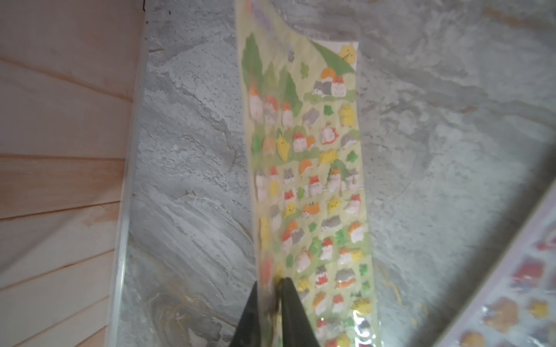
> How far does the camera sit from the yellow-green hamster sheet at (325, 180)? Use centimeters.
roughly 12.0 cm
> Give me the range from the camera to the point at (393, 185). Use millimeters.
roughly 116 mm
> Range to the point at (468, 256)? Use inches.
roughly 4.2 in
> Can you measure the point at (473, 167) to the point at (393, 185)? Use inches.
roughly 1.5 in
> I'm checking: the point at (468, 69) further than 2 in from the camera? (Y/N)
Y
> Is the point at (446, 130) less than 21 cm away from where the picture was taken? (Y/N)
Y
